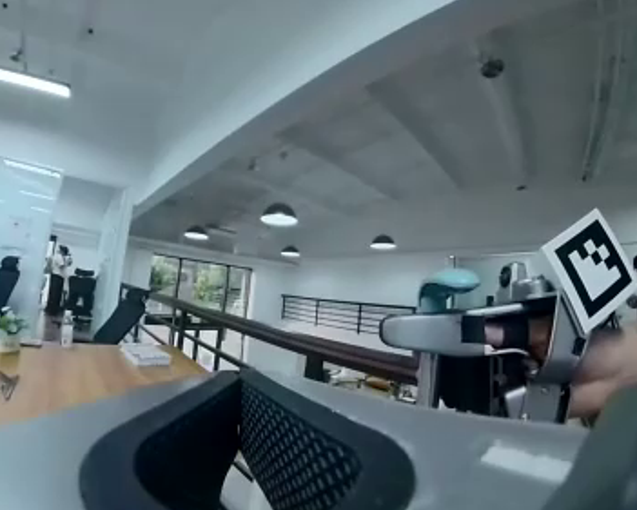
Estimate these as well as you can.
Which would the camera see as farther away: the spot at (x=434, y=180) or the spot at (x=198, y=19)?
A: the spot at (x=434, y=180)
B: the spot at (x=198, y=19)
A
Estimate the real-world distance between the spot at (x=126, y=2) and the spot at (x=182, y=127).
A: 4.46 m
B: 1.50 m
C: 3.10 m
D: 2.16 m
B
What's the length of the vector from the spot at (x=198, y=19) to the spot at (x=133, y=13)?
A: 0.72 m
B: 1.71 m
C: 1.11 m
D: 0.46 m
A
